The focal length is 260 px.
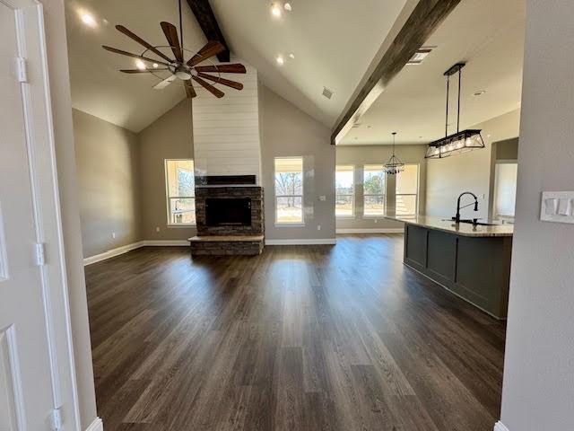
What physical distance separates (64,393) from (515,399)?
2145 mm

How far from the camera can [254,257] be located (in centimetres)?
558

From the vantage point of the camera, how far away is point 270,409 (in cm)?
158

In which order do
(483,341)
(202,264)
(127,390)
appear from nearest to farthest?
(127,390) → (483,341) → (202,264)

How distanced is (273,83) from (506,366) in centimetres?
627

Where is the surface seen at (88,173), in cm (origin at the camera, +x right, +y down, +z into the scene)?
(-401, -84, 520)

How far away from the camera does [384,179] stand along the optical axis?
842 cm

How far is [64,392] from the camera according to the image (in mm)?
1194

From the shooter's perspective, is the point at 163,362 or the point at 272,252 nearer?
the point at 163,362

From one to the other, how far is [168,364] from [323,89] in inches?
179

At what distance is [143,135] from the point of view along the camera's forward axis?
6.85 metres

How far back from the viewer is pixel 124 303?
321 cm

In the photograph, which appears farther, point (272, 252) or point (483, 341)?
point (272, 252)

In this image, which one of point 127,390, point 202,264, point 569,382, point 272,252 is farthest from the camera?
point 272,252

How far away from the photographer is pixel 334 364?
6.50ft

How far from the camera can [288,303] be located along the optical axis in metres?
3.11

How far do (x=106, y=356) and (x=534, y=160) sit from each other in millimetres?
3090

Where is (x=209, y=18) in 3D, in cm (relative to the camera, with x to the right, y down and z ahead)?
(-133, -338, 443)

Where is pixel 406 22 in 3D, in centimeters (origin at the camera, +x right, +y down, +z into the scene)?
(102, -165, 221)

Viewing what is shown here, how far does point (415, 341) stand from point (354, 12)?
10.3 ft

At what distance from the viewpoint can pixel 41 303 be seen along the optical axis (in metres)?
1.10

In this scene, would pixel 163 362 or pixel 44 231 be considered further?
pixel 163 362

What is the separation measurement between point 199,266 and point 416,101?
4.81m
